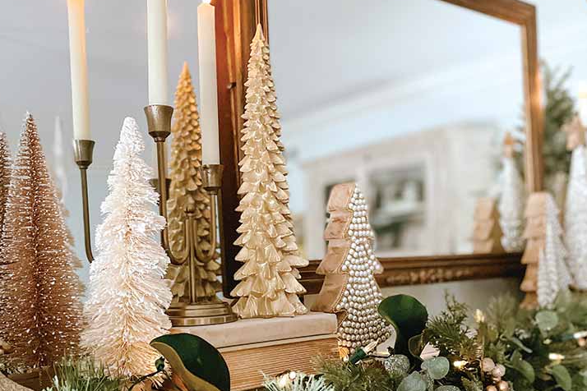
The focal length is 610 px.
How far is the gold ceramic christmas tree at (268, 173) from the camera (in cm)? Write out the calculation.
Opposite edges: (260, 25), (260, 317)
Real size ≈ 35.5 cm
Apparent size = 317 − 25 = 292 px
Depth = focal length × real size ÷ apparent size = 610 × 35.5 ÷ 292 = 74.2 cm
